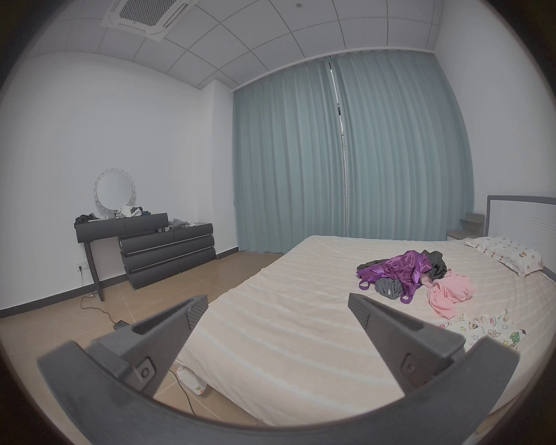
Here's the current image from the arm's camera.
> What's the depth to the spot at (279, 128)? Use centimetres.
Depth: 187.7 cm.
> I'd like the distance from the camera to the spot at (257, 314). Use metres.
The camera is 0.456 m from the spot at (257, 314).
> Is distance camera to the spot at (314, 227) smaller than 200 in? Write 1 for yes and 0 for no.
1
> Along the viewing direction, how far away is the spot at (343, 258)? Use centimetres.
89.9 cm or so.
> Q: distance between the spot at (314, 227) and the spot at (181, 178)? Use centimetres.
Looks like 189.8 cm.
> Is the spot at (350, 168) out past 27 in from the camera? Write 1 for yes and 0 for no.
1
